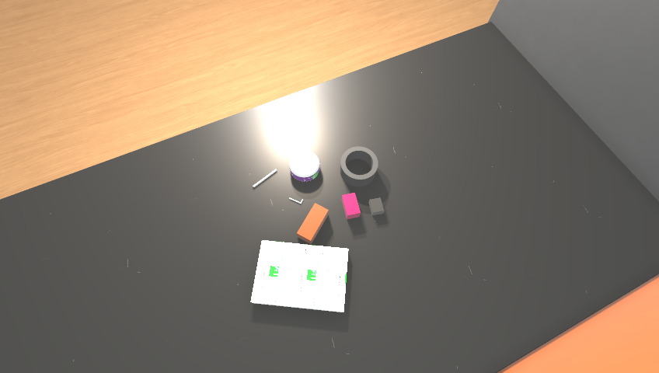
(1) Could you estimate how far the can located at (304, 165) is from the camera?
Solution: 94.0 cm
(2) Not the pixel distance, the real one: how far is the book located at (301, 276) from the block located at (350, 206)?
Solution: 21.8 cm
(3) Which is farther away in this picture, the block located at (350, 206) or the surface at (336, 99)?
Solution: the surface at (336, 99)
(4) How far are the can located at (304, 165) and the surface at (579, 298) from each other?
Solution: 76.9 cm
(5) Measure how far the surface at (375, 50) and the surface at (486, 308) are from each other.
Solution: 201.3 cm
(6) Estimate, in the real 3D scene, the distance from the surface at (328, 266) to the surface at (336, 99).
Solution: 53.0 cm
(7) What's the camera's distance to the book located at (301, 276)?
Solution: 83.0 cm
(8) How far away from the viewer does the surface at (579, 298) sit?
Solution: 84.2 cm
